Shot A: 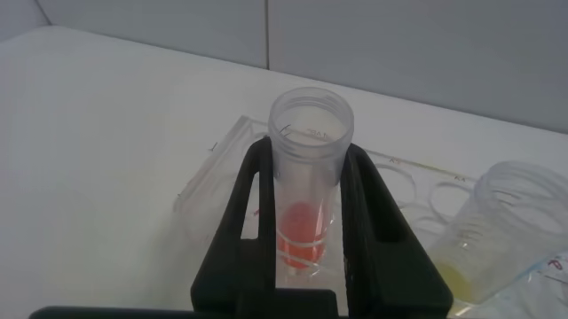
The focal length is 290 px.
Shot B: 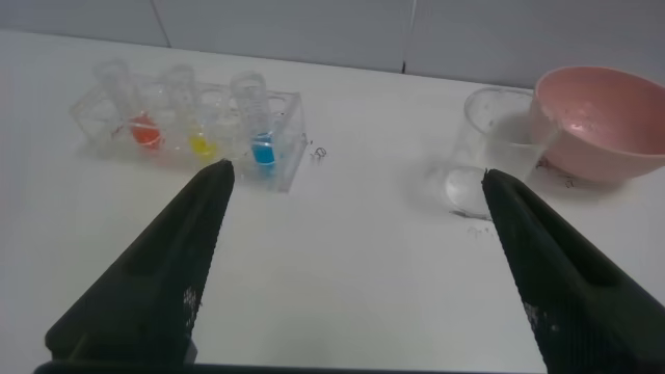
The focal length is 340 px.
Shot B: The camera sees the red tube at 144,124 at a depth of 0.374 m.
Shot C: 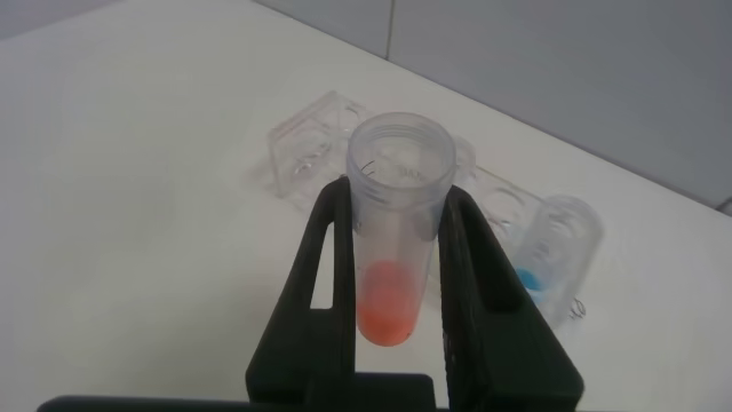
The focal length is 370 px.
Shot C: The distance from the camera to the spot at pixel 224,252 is 0.301 m.
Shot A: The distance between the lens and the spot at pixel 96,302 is 0.179 m.
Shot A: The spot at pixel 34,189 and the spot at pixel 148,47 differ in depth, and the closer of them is the spot at pixel 34,189.
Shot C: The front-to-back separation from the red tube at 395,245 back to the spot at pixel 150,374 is 0.119 m.
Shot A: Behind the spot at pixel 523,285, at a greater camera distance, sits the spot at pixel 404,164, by 0.082 m.
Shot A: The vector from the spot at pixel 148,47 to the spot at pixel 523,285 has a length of 0.487 m.
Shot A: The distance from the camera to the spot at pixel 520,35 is 0.255 m.
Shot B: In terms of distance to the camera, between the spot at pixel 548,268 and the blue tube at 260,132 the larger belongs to the blue tube at 260,132.
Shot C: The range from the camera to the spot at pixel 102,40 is 0.484 m.
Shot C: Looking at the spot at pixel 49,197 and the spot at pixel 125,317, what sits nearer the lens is the spot at pixel 125,317.
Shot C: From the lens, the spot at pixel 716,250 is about 0.328 m away.
